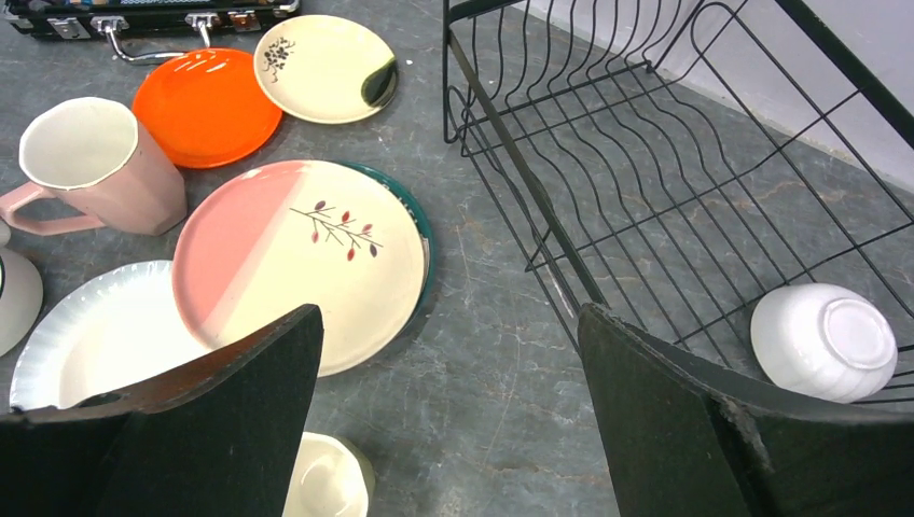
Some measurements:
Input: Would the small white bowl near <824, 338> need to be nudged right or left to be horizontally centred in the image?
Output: Left
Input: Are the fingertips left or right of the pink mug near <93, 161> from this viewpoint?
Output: Right
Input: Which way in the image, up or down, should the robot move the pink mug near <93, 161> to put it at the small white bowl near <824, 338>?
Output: Down
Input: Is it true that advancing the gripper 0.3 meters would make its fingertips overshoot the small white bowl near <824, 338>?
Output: Yes
